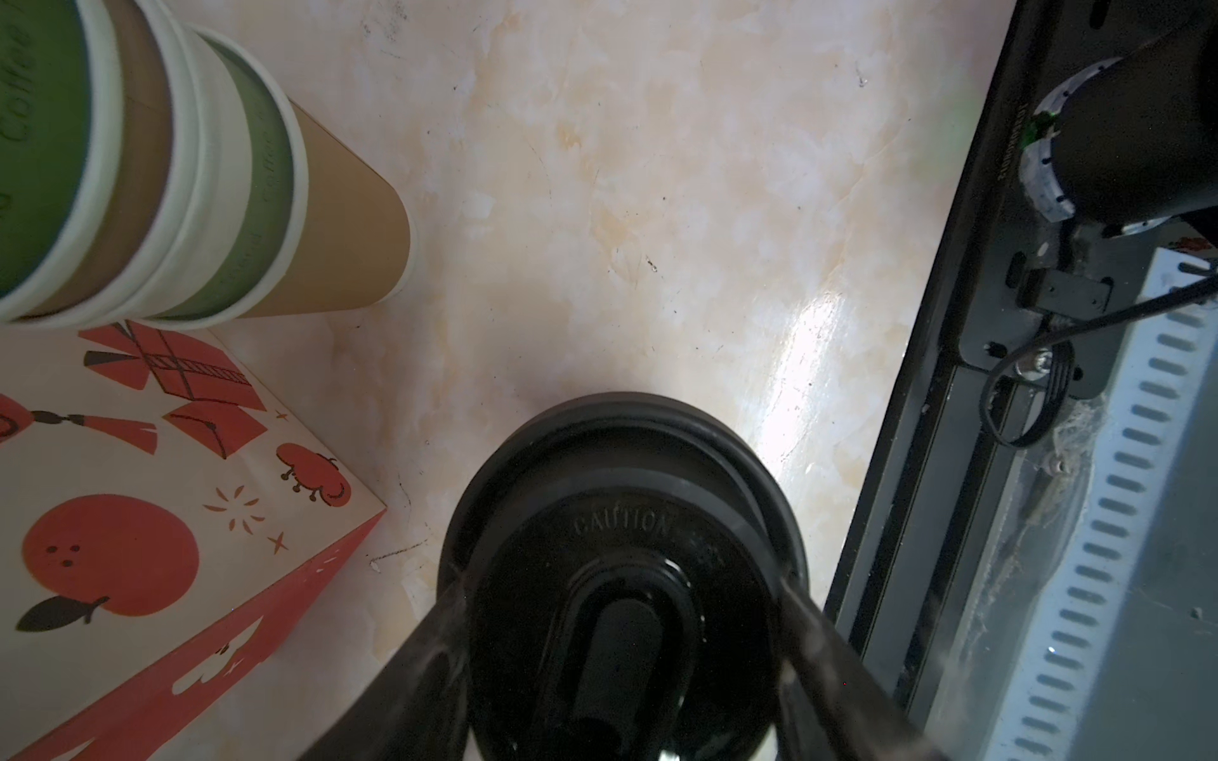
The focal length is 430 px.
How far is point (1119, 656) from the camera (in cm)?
21.0
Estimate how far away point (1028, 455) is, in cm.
20.7
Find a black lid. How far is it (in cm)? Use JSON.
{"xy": [623, 545], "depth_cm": 8.4}
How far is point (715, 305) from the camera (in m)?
0.215
